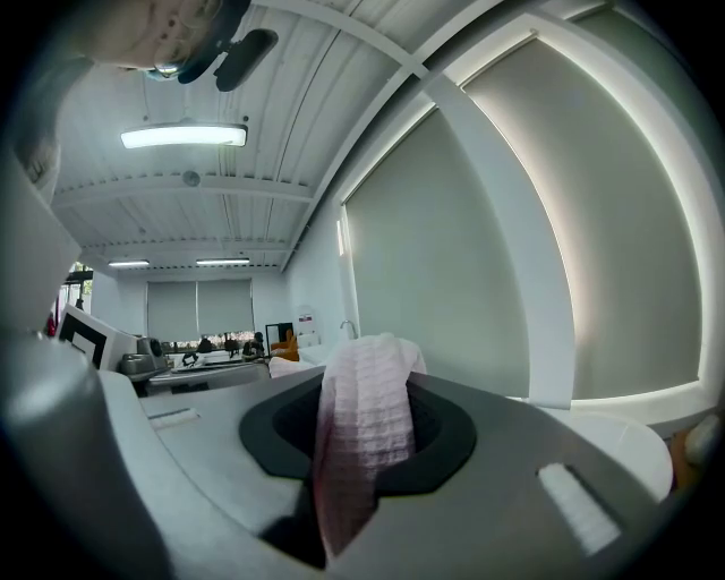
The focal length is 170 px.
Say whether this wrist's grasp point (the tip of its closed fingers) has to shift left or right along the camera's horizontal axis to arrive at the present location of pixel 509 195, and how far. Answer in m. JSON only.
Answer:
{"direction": "right", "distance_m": 0.680}

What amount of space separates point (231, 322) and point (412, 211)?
5.198 meters

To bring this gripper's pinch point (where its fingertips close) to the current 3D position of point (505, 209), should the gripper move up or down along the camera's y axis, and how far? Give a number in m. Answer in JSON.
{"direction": "up", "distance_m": 0.395}

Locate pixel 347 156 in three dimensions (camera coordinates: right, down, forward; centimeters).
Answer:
(-16.6, -144.6, 169.0)

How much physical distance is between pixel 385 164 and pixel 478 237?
113.9 cm

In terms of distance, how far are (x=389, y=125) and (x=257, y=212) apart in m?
2.352

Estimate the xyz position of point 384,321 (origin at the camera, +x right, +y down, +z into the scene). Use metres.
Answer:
(0.211, 0.347, 1.556)

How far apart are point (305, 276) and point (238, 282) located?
9.042 feet

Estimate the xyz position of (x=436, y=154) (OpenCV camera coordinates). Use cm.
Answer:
(53.5, -92.3, 99.7)

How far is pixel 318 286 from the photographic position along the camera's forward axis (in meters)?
2.520

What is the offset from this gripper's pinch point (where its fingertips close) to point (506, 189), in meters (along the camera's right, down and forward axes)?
(0.677, -0.487, 0.484)

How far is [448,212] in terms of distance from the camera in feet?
3.266

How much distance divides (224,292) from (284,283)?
1.766 meters

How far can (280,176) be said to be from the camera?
6.023 feet

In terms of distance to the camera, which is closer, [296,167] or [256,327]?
[296,167]

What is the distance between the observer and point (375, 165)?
153.6 cm

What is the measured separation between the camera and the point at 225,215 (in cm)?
228.1

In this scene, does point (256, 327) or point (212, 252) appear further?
point (256, 327)

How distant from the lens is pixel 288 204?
2.439m

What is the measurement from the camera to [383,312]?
1.560 meters

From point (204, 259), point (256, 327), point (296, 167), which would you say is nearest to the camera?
point (296, 167)

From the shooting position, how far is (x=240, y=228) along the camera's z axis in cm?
273.8

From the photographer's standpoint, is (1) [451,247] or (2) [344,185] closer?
(1) [451,247]

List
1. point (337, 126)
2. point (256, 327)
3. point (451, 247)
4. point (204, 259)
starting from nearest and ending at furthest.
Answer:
1. point (451, 247)
2. point (337, 126)
3. point (204, 259)
4. point (256, 327)

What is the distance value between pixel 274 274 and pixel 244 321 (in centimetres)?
160.3

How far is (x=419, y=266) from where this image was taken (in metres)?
1.215

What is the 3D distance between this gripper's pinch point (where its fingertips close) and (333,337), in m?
2.172
